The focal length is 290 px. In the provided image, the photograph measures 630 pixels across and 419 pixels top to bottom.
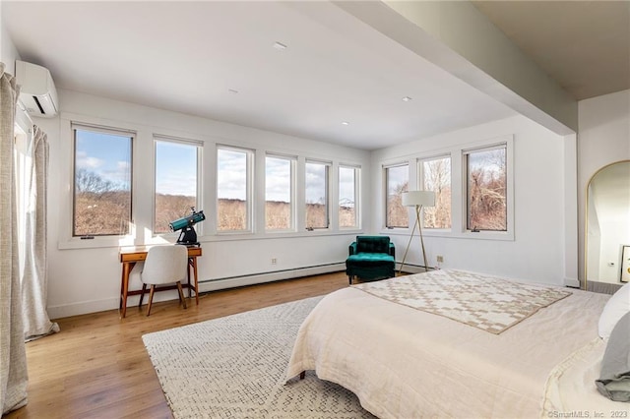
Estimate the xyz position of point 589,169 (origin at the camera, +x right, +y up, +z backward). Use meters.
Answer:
(3.34, 0.49, -3.54)

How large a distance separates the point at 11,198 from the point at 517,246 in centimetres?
534

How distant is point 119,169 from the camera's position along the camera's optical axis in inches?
147

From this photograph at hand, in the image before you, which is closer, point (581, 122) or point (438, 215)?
point (581, 122)

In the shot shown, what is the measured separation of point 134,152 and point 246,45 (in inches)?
92.6

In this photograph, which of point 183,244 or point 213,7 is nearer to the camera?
point 213,7

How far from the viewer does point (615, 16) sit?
6.82ft

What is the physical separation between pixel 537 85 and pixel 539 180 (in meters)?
1.73

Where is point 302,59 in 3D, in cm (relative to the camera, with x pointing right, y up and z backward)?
(-11, 137, -264)

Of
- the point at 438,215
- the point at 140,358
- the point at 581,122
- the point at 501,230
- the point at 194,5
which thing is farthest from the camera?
the point at 438,215

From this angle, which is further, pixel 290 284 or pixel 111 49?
pixel 290 284

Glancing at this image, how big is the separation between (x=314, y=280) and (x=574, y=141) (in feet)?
13.5

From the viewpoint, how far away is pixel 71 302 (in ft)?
10.9

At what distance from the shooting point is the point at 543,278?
12.8 ft

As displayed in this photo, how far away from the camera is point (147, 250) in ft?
11.6

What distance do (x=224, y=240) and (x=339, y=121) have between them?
8.28ft

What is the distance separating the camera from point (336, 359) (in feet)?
5.49

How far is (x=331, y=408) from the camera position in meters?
1.69

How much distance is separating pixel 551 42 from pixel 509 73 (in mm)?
485

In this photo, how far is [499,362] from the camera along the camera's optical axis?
1114 millimetres

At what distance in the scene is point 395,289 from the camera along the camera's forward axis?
213 cm

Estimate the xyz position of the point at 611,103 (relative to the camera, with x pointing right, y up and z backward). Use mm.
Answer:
(3471, 1238, -3396)

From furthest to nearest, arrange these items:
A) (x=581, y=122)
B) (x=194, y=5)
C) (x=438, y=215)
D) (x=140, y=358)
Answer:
(x=438, y=215)
(x=581, y=122)
(x=140, y=358)
(x=194, y=5)
